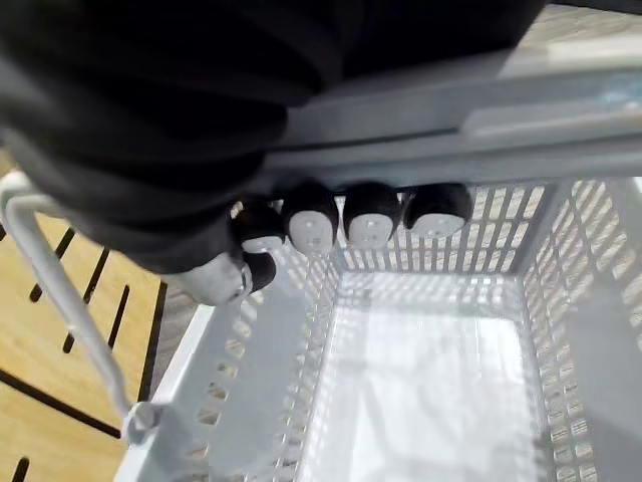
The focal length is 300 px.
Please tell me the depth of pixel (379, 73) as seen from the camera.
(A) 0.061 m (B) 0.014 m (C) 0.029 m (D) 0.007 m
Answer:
(A) 0.061 m
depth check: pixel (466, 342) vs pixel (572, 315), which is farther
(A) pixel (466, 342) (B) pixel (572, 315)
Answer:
(A) pixel (466, 342)
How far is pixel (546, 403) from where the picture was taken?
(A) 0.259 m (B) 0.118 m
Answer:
(A) 0.259 m
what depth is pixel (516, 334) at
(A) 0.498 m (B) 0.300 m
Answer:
(B) 0.300 m
